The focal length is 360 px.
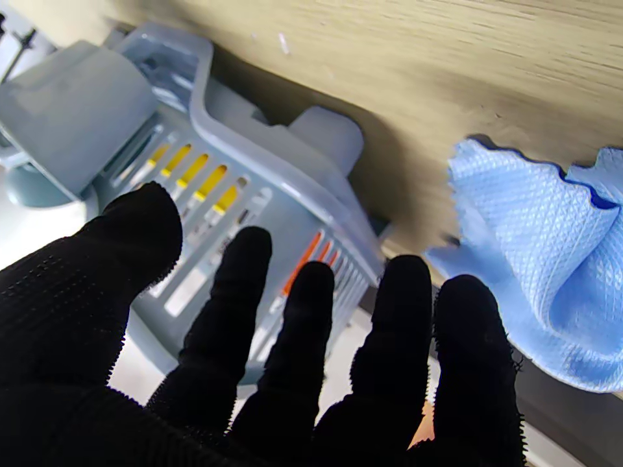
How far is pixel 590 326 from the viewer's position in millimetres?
208

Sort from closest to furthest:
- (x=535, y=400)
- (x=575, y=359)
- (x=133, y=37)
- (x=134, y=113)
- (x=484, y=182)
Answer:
(x=484, y=182)
(x=575, y=359)
(x=134, y=113)
(x=133, y=37)
(x=535, y=400)

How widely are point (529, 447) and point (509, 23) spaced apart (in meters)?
0.523

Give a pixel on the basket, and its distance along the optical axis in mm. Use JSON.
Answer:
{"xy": [257, 169], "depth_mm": 221}

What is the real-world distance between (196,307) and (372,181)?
19.7 centimetres

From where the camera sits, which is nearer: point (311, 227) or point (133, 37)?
point (311, 227)

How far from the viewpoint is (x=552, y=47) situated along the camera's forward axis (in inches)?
4.83

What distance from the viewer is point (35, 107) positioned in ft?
0.755

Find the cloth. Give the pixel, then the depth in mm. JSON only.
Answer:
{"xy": [570, 259], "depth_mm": 183}

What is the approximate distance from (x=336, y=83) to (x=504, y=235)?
0.124 meters

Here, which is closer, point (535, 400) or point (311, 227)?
point (311, 227)

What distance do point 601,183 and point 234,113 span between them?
209mm

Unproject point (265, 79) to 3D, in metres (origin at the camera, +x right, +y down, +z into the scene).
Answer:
(-0.035, -0.116, 0.268)

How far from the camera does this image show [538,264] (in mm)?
190

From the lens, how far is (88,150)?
0.239 meters

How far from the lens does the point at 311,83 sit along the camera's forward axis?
0.770 feet

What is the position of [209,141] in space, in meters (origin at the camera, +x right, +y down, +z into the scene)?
(-0.071, -0.064, 0.241)

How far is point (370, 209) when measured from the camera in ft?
1.339

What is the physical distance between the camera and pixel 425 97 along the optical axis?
0.593 feet
